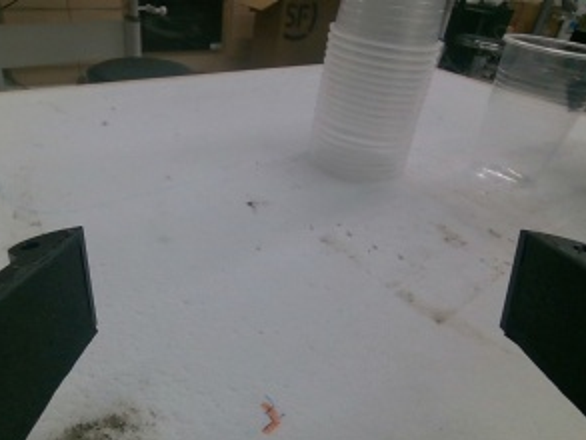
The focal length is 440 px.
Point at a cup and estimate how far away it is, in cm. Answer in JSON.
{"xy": [553, 71], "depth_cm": 27.5}
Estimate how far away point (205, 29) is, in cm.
254.3
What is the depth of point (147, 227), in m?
0.23
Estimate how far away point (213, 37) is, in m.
2.61
